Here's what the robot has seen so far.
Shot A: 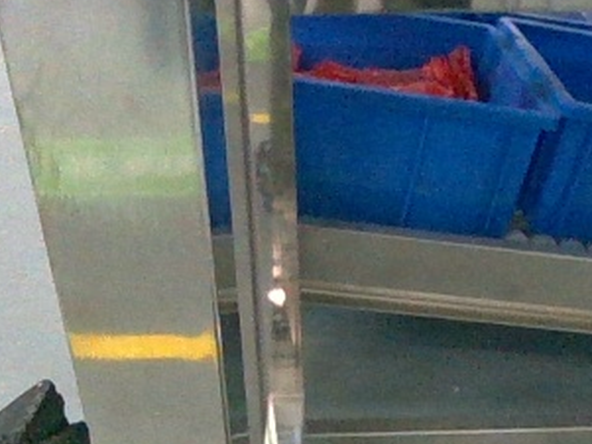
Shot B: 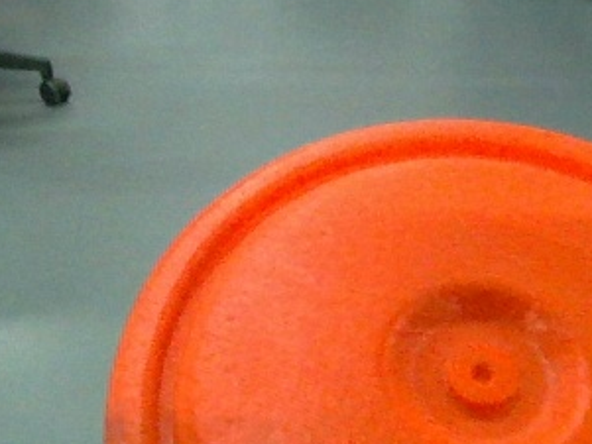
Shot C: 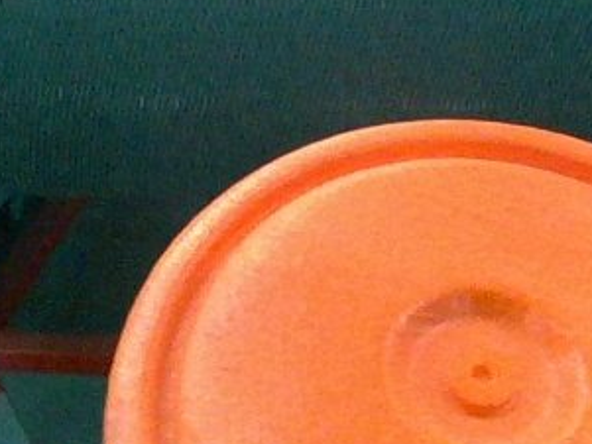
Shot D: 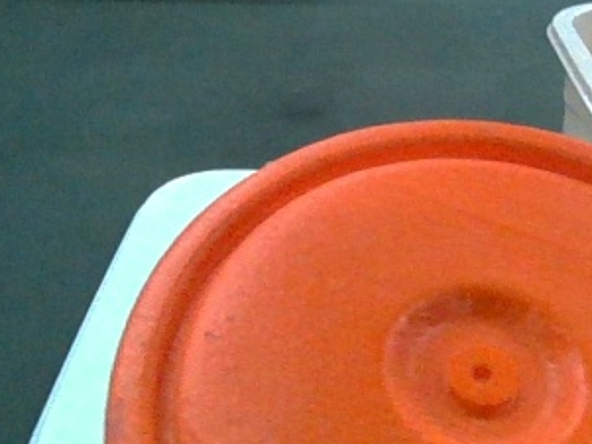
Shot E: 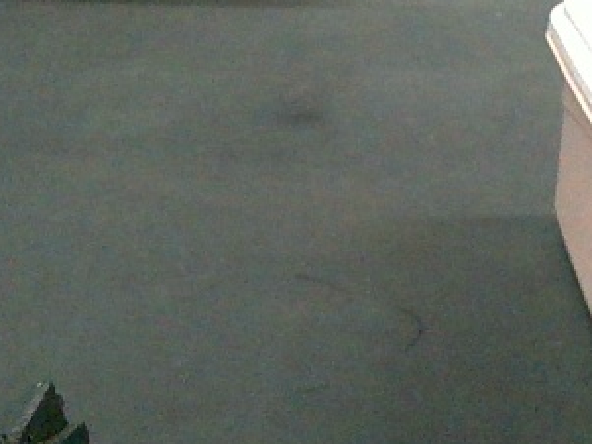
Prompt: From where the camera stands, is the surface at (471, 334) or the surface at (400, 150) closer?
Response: the surface at (471, 334)

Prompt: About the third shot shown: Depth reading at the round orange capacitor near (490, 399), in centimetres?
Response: 6.0cm

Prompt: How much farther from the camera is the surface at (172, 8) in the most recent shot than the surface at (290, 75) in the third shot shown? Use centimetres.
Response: 87.8cm

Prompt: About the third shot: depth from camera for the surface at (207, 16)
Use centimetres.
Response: 17.5cm

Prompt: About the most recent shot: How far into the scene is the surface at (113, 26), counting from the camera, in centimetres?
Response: 99.3cm

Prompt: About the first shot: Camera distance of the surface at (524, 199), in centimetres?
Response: 96.0cm

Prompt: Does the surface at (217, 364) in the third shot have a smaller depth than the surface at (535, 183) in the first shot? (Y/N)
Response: Y

